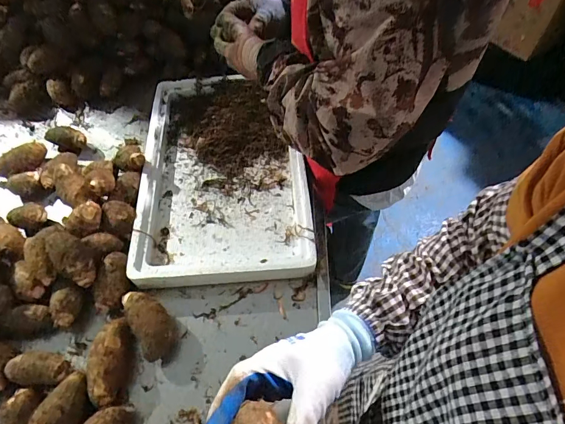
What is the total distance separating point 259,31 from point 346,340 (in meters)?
0.562

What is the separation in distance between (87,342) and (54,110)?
552 millimetres

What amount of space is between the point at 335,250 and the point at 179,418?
821mm

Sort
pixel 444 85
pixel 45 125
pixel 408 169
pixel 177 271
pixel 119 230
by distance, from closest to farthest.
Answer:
pixel 444 85
pixel 177 271
pixel 119 230
pixel 408 169
pixel 45 125

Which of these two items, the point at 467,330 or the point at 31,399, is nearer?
the point at 467,330

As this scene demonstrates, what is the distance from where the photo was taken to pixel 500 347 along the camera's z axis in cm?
23.5

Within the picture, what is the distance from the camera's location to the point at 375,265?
156.9cm

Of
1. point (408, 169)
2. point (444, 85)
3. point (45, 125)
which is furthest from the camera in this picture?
point (45, 125)

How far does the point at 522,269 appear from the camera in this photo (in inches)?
9.72

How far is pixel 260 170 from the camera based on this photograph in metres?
0.741

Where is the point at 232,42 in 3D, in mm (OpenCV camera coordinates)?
(-84, -288, 652)

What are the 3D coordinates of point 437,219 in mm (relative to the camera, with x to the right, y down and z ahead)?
(646, 29, 1595)

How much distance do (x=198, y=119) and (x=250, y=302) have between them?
41.5cm

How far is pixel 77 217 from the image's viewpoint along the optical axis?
638 mm

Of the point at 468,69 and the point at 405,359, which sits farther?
the point at 468,69

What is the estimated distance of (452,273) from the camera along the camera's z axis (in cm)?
39.1

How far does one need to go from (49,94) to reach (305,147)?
672 millimetres

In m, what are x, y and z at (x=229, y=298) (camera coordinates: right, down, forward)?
(-0.086, 0.140, 0.621)

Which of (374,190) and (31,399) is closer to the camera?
(31,399)

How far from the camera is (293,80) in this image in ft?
1.746

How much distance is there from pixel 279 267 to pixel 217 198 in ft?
0.641

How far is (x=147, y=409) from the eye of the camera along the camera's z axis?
533 mm

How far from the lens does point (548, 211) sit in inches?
9.61
